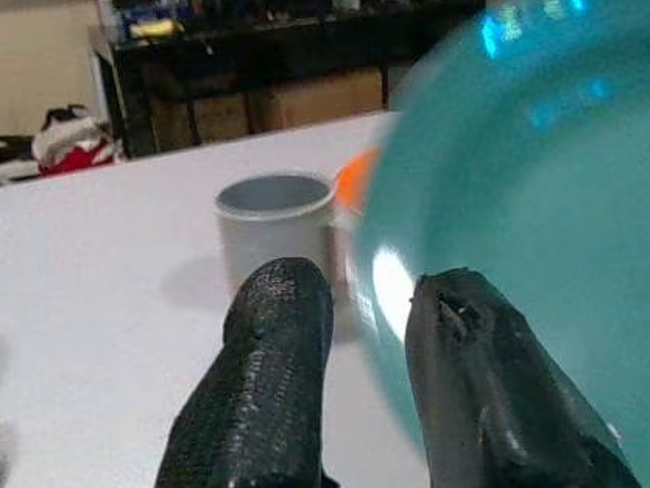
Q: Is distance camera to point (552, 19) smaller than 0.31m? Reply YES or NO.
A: YES
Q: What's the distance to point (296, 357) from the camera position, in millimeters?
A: About 73mm.
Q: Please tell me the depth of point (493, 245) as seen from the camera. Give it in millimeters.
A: Looks like 210mm.
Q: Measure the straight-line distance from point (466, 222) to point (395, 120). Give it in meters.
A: About 0.042m apart.
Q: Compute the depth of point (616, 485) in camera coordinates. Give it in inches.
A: Its depth is about 2.4in.
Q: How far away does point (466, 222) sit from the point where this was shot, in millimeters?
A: Depth: 213mm.
